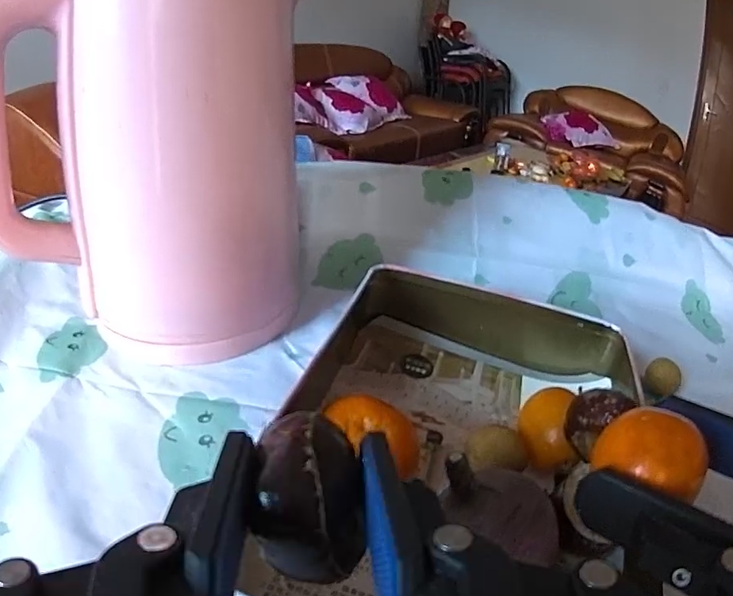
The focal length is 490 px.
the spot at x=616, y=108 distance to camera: 127.8 in
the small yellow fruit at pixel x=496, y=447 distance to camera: 7.7 in
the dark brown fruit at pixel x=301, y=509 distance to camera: 3.6 in
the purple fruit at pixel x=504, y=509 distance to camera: 5.9 in
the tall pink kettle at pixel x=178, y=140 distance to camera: 8.2 in
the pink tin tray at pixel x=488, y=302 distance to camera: 10.4 in
